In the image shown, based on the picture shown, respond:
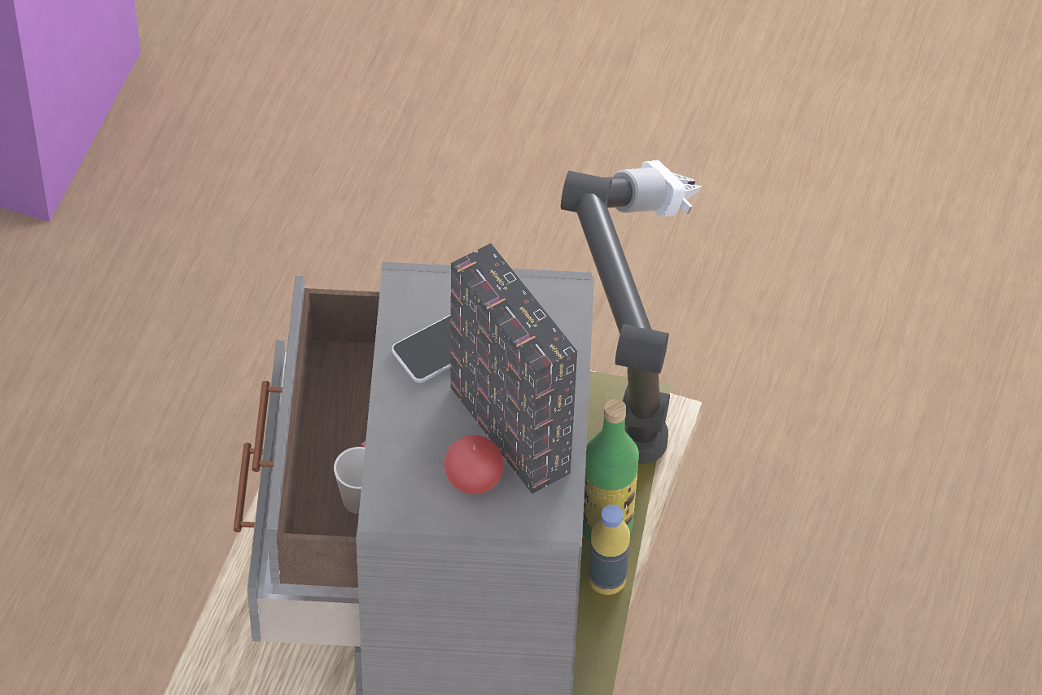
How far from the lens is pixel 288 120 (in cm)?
621.4

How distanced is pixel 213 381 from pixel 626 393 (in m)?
1.364

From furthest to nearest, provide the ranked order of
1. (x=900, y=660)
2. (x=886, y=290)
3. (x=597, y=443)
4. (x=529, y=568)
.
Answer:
1. (x=886, y=290)
2. (x=900, y=660)
3. (x=597, y=443)
4. (x=529, y=568)

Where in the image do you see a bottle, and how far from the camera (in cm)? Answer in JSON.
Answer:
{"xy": [610, 469], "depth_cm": 452.3}

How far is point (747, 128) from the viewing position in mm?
6224

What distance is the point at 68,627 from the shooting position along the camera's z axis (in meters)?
5.555

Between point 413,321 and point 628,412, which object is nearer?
point 413,321

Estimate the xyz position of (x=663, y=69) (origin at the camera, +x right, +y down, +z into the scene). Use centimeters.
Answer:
(27.8, -54.2, 630.7)

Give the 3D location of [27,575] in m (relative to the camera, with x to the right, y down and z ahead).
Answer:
(-0.856, 0.396, 5.613)

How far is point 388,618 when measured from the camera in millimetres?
4281

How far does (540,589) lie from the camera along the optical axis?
4.201 metres

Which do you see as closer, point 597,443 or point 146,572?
point 597,443

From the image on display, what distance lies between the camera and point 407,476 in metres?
4.181

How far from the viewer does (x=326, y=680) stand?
4544 mm

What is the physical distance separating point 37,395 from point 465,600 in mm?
1805

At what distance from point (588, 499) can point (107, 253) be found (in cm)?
170.8

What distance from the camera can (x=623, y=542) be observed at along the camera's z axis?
4.537 m

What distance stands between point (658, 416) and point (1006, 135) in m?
1.785
